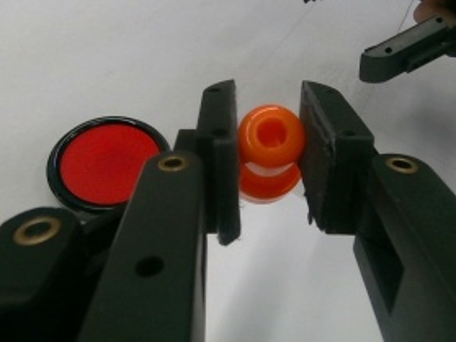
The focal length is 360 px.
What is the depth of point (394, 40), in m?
0.162
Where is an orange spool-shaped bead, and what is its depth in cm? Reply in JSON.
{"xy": [270, 128], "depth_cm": 10.7}
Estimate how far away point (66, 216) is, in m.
0.064
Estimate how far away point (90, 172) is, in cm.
19.5
